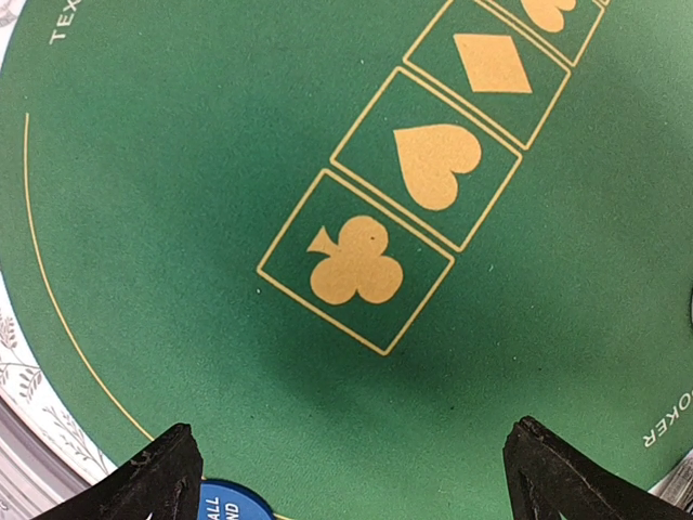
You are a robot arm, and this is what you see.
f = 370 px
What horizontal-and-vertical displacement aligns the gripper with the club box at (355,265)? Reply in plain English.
The lateral and vertical move bringing the gripper in line with the club box at (355,265) is 0.2 centimetres to the right and 3.1 centimetres up.
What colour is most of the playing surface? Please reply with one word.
Green
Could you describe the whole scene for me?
A green card-table mat printed with a row of outlined boxes holding card suit symbols runs diagonally through the view. Part of a blue label and some lettering show near the edges, with a patterned white surface visible at the left. Two dark gripper fingers reach in from the bottom.
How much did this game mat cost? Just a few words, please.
Can't tell from the photo.
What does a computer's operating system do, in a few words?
Manages hardware and runs programs.
